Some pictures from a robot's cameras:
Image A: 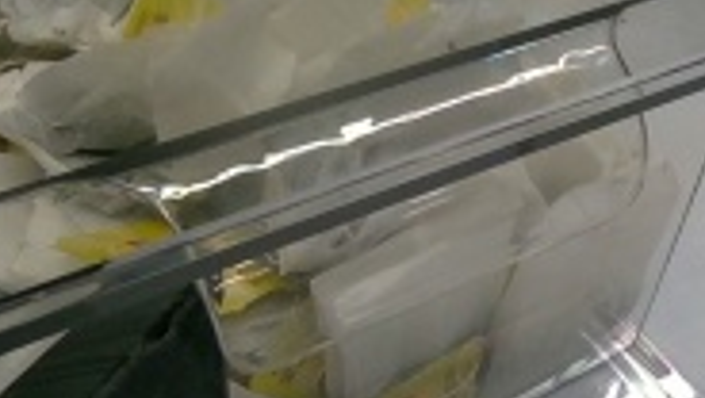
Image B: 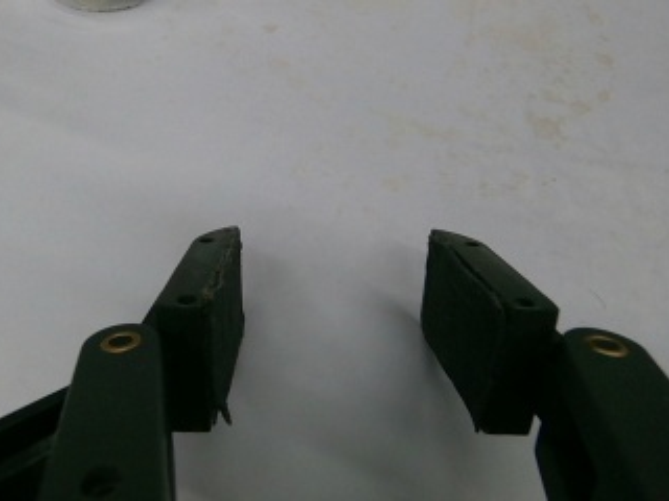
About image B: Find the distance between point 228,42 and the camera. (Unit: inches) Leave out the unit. 6.3
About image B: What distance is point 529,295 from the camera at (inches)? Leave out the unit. 2.9
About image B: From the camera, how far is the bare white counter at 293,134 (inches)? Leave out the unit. 5.6
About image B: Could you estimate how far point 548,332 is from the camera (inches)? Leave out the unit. 2.8
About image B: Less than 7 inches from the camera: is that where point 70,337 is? yes
